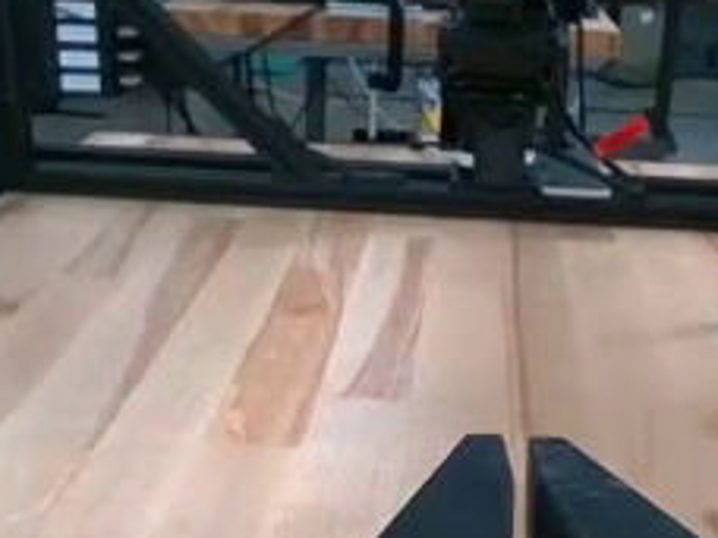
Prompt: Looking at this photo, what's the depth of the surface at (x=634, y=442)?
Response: roughly 45.3 centimeters

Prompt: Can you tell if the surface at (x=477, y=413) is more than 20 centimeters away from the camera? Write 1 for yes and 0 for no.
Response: 1

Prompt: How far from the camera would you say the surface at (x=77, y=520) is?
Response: roughly 39.7 centimeters

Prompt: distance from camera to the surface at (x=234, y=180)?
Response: roughly 76.1 centimeters

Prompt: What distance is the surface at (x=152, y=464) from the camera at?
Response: roughly 43.6 centimeters

